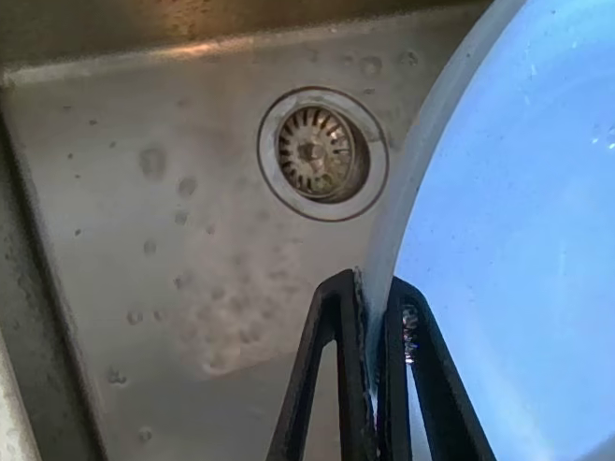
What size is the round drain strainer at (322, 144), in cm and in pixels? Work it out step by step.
Actual size ≈ 11.3 cm
Opposite edges: (322, 89), (322, 220)
Size in pixels = 220 - 89 = 131 px
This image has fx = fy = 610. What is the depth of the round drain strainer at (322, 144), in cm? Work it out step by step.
Distance = focal length · actual size / size in pixels = 610 · 11.3 / 131 = 52.6 cm
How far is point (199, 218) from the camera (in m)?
0.48
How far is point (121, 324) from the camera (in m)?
0.45
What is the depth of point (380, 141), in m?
0.54
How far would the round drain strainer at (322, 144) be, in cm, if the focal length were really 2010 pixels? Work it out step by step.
Distance = focal length · actual size / size in pixels = 2010 · 11.3 / 131 = 173.4 cm
